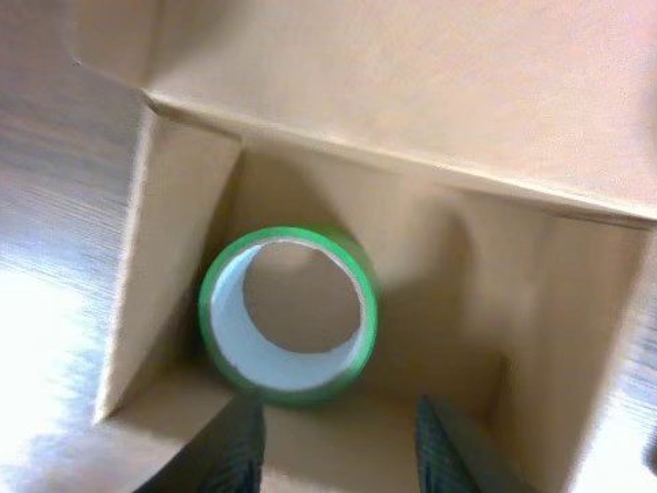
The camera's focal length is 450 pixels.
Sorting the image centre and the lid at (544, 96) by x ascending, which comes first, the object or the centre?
The centre.
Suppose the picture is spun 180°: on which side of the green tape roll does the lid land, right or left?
Left.
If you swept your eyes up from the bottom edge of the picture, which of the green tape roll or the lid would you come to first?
The green tape roll.
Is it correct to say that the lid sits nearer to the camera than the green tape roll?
Yes.
